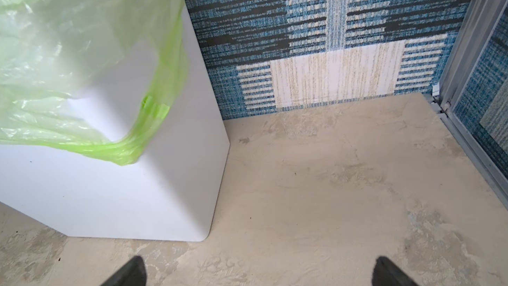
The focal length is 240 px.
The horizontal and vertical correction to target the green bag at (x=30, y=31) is 13 cm left and 8 cm up.
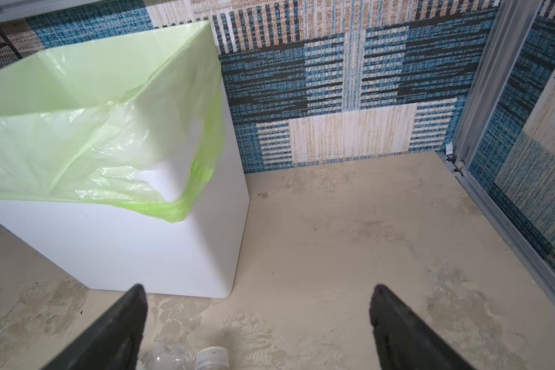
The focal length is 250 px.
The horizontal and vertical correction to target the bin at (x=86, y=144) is 14 cm left and 1 cm up.
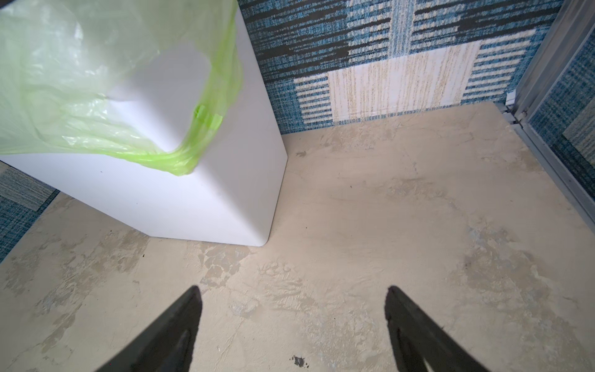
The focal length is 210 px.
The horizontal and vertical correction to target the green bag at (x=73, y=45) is 11 cm left and 10 cm up.
